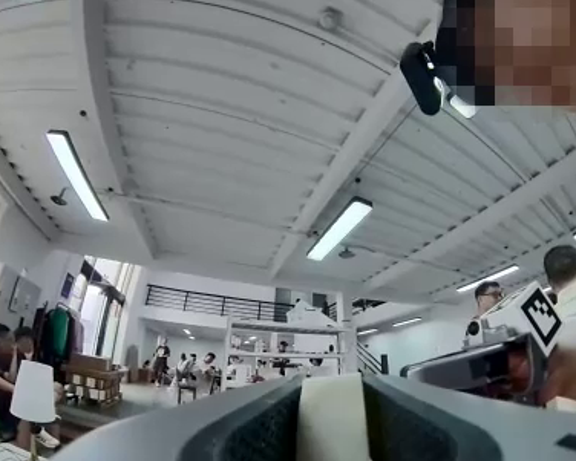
Prompt: Which is nearer to the camera, would you say: the surface at <503, 248> or the surface at <264, 91>?
Response: The surface at <264, 91>.

Prompt: Can you tell me whether the surface at <441, 238> or the surface at <489, 184> is closer to the camera?
Response: The surface at <489, 184>.

Prompt: distance from the surface at <224, 213> to the surface at <369, 340>?
Response: Roughly 601cm.

